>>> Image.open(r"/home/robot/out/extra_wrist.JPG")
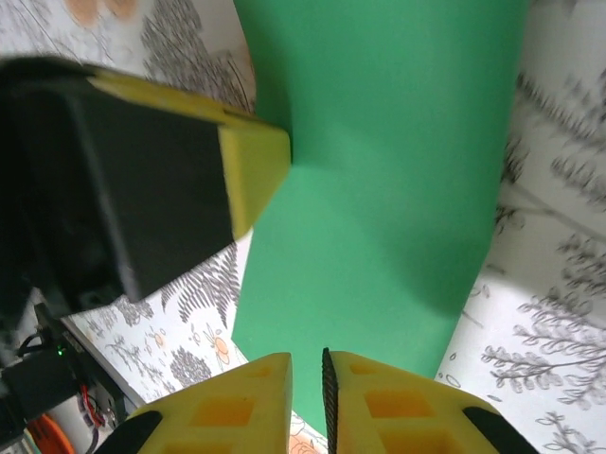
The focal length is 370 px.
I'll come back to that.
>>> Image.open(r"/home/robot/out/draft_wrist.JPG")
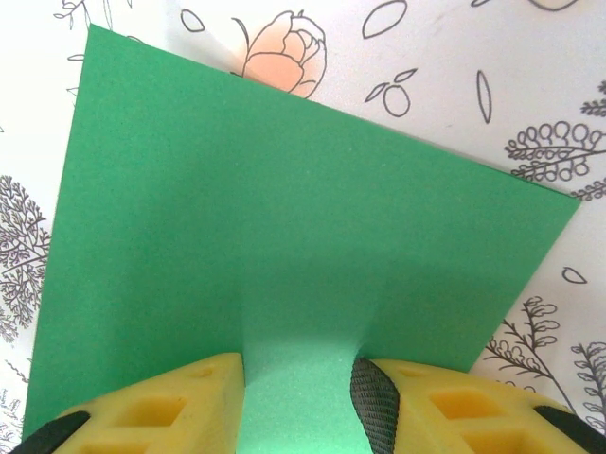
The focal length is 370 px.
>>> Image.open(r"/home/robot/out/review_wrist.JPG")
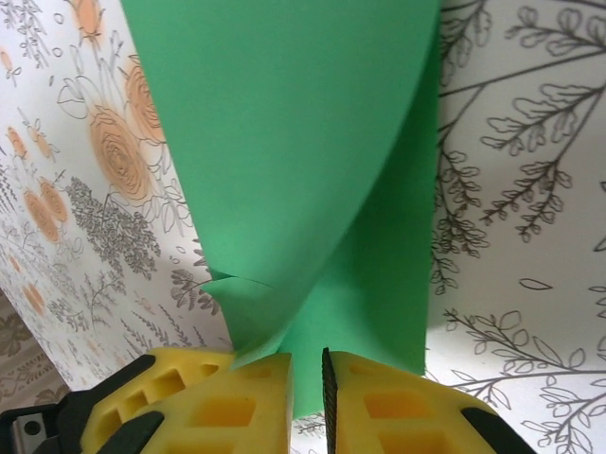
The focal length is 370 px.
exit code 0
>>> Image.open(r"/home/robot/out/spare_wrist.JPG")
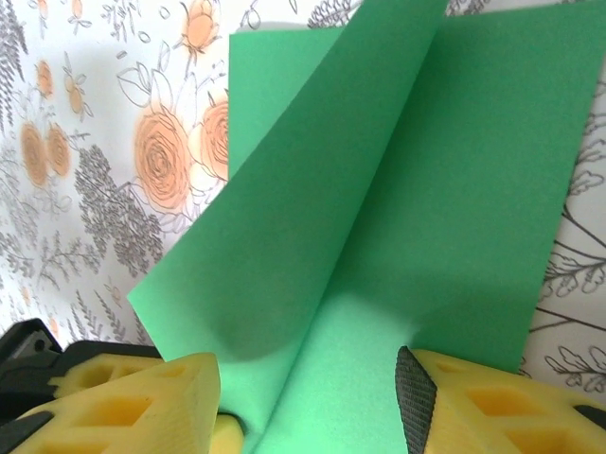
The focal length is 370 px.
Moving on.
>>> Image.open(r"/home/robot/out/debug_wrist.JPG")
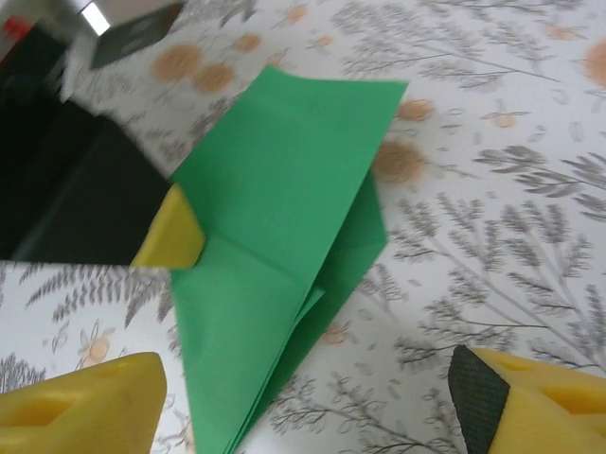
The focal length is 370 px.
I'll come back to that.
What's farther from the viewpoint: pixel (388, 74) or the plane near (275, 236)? Pixel (388, 74).
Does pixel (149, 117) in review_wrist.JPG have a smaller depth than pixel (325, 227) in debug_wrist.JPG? Yes.
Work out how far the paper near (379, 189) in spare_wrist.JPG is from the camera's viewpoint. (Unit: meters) Around 0.088 m.
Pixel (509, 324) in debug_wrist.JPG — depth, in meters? Around 0.156 m.
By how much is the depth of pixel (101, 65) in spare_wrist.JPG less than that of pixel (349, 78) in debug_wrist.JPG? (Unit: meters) 0.073 m.
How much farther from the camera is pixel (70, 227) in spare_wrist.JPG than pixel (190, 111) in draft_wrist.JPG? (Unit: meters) 0.140 m.
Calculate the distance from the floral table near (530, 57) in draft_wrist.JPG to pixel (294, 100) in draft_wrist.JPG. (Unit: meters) Around 0.041 m.
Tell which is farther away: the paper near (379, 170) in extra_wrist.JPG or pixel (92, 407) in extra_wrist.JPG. Pixel (92, 407) in extra_wrist.JPG.
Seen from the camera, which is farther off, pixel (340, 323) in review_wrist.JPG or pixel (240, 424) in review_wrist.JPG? Pixel (340, 323) in review_wrist.JPG.
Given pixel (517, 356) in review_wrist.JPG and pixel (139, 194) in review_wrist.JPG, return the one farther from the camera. Pixel (139, 194) in review_wrist.JPG.
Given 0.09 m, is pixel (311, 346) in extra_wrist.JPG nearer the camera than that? No.
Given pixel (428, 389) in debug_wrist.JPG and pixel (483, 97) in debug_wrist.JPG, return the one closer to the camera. Pixel (428, 389) in debug_wrist.JPG.
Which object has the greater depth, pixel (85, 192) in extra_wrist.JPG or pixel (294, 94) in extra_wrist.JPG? Pixel (294, 94) in extra_wrist.JPG.
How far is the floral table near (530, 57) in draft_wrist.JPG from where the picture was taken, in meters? Around 0.058 m.
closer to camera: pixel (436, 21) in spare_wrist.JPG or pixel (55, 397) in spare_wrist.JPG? Pixel (436, 21) in spare_wrist.JPG.
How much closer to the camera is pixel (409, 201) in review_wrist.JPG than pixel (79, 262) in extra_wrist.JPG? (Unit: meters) 0.021 m.
